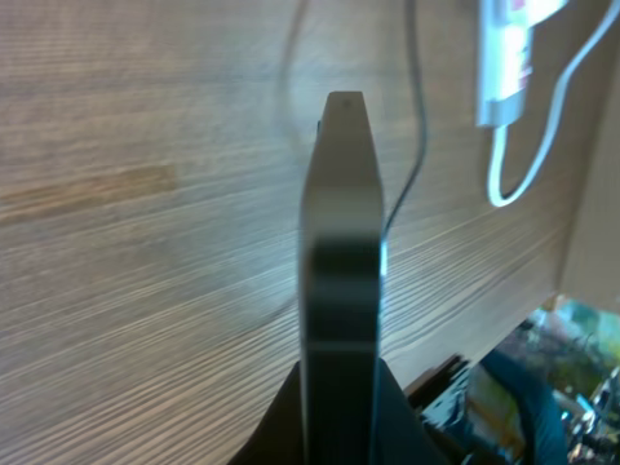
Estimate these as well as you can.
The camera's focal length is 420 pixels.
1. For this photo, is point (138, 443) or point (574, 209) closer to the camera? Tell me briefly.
Point (138, 443) is closer.
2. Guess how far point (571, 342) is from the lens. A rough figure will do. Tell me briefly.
Maybe 217 cm.
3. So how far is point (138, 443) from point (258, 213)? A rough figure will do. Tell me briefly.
Around 18 cm, point to point.
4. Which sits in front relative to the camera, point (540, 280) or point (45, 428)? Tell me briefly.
Closer: point (45, 428)
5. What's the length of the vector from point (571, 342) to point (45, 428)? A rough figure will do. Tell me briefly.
Straight line: 253 cm.
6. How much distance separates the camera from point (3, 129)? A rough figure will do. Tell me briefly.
Somewhere near 19 cm.
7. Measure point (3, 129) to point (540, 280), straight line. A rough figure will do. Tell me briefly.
It's about 81 cm.
